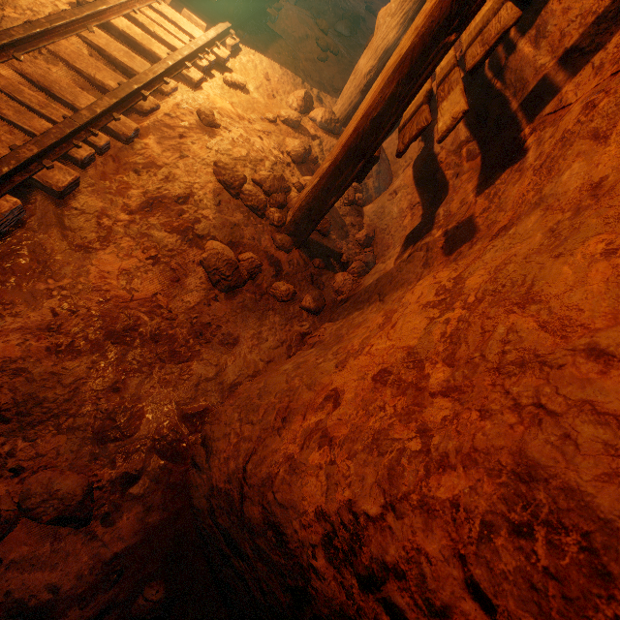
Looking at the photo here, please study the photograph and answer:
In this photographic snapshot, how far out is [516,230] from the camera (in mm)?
1385

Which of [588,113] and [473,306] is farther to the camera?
[588,113]

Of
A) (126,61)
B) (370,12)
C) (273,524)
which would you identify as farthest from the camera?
(370,12)

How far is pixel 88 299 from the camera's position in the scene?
1.91m

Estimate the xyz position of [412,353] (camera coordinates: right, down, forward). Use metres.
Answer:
(0.43, 0.18, 1.29)

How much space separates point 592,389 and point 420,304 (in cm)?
92

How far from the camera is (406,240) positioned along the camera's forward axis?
2523mm

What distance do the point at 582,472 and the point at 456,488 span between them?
0.26 metres

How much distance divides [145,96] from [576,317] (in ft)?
11.1

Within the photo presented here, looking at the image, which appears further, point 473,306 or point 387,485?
point 473,306

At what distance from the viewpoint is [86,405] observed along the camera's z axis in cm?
164

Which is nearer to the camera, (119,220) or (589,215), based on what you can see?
(589,215)

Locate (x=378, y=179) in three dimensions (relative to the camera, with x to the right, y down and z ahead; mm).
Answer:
(923, -1760, 4188)

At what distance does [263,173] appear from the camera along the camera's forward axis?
284 centimetres

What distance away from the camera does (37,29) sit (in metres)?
2.39

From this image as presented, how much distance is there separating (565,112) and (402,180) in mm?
1938

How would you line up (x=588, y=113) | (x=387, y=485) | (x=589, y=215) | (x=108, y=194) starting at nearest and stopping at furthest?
(x=387, y=485), (x=589, y=215), (x=588, y=113), (x=108, y=194)

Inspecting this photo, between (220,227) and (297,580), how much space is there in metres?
2.30

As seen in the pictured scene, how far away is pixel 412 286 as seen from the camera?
1.87 meters

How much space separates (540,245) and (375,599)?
1.23m

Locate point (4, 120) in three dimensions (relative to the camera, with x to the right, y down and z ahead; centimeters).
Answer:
(-207, -128, 210)

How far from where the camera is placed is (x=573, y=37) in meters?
1.73

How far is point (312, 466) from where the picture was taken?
1.13 m
